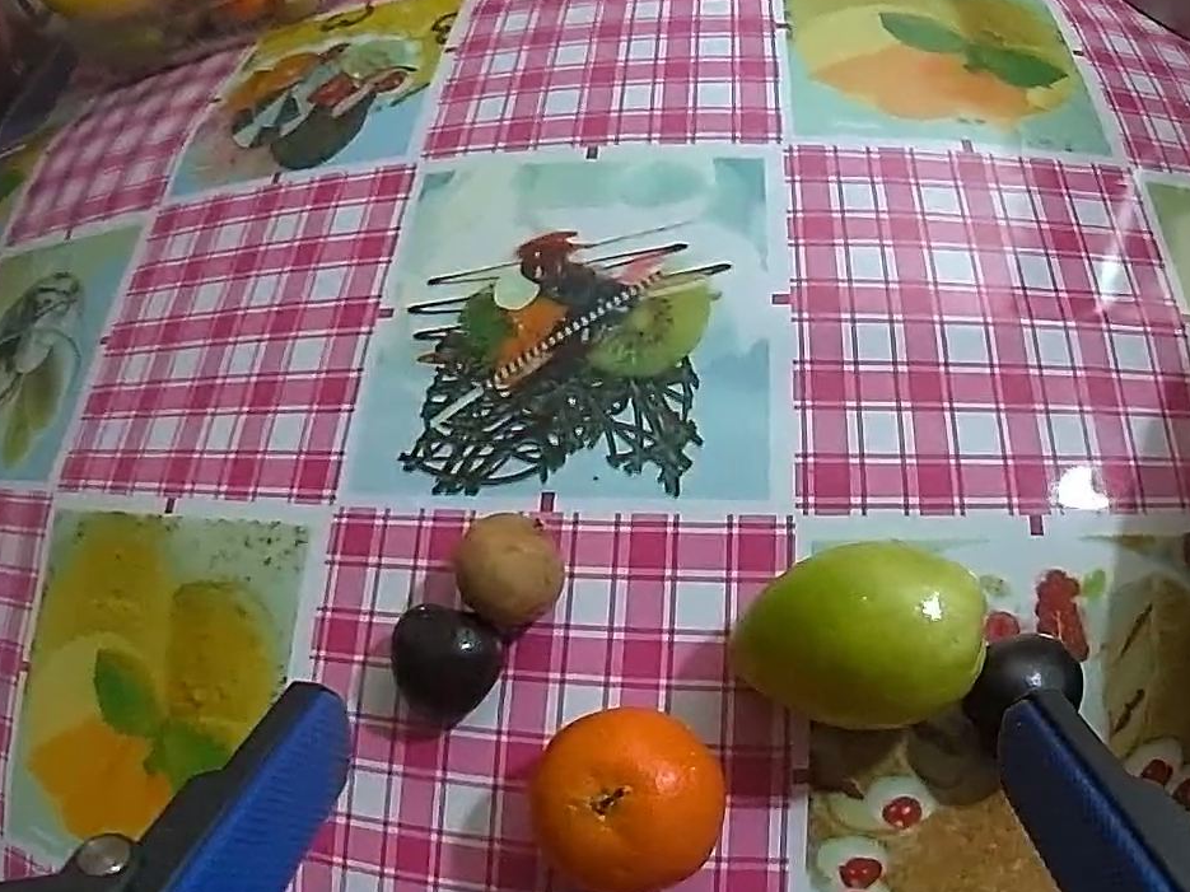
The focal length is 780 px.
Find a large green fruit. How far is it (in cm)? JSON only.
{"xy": [869, 634], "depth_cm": 13.9}
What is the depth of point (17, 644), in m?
0.190
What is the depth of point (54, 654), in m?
0.188
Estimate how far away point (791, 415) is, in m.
0.195
